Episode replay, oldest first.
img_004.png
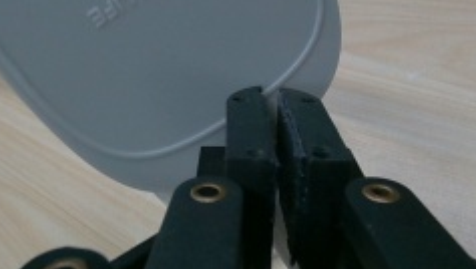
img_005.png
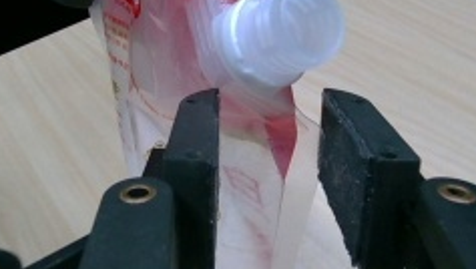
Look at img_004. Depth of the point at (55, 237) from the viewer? 24.9 centimeters
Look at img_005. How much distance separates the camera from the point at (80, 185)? 33.8 centimeters
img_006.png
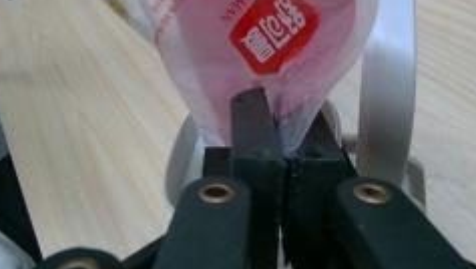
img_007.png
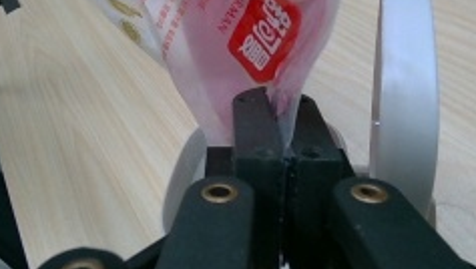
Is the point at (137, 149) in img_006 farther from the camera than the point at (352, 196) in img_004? yes
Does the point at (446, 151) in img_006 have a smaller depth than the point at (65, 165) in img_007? yes
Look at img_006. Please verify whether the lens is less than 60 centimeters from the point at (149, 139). yes
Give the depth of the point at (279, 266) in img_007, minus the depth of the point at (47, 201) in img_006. -25.3 centimeters
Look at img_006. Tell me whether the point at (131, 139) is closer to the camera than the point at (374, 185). no
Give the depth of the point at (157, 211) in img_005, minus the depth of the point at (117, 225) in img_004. -17.5 centimeters
